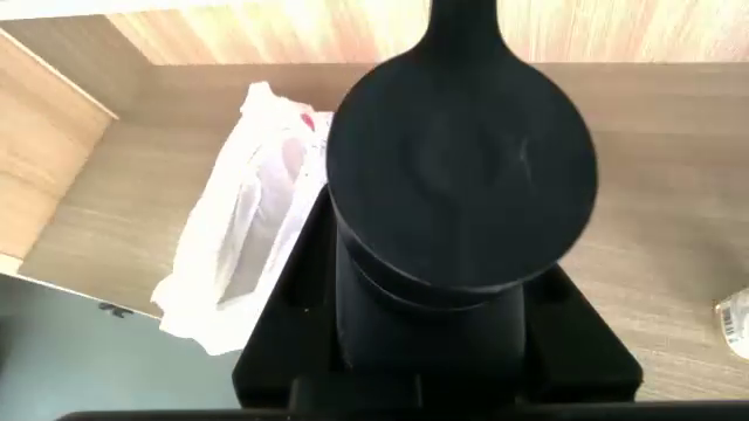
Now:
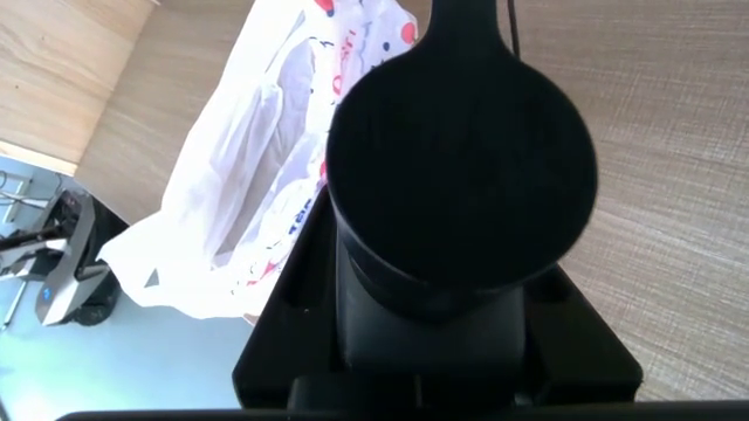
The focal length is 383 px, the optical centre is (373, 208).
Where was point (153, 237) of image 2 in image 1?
[179, 289]
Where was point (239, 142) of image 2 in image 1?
[229, 218]
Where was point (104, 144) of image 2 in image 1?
[66, 236]
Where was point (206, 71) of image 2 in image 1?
[187, 169]
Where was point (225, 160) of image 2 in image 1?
[220, 232]
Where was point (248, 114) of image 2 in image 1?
[234, 197]
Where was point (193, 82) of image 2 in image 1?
[174, 178]
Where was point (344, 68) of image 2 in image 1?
[319, 162]
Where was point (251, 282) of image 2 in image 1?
hidden
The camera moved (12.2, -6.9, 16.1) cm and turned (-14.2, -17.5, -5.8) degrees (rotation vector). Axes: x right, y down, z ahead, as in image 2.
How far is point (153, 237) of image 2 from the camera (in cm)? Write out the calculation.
Same point in image 1: (179, 289)
Lens distortion: small
Corrected for the turn = (179, 289) rotated by (14.2, 17.5, 5.8) degrees = (310, 177)
Shift in x = 310 - 153 = 157 px
Pixels from centre = 310 - 373 = -63 px
Depth = (focal length * move right - pixels from centre * move ahead) / shift = (383 * 12.2 - (-63) * 16.1) / 157 = (4672.6 - (-1014.3)) / 157 = 5686.9 / 157 = 36.2 cm
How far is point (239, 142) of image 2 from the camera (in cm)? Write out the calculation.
Same point in image 1: (229, 218)
Lens distortion: small
Corrected for the turn = (229, 218) rotated by (14.2, 17.5, 5.8) degrees = (355, 115)
Shift in x = 355 - 239 = 116 px
Pixels from centre = 355 - 373 = -18 px
Depth = (focal length * move right - pixels from centre * move ahead) / shift = (383 * 12.2 - (-18) * 16.1) / 116 = (4672.6 - (-289.8)) / 116 = 4962.4 / 116 = 42.8 cm
